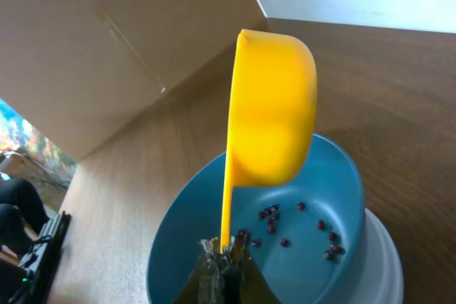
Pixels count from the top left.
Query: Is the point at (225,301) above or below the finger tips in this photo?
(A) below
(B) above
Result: (A) below
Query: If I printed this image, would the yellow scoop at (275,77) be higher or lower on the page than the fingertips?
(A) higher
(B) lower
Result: (A) higher
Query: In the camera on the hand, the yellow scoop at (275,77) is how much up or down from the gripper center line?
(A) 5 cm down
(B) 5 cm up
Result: (B) 5 cm up
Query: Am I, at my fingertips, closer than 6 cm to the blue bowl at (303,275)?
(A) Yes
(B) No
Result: (B) No
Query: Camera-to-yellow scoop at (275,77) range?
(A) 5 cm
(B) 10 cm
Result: (B) 10 cm
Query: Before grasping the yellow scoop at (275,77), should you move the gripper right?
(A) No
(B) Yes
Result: (B) Yes
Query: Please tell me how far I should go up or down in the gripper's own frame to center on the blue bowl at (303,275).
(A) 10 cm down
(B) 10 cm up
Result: (A) 10 cm down
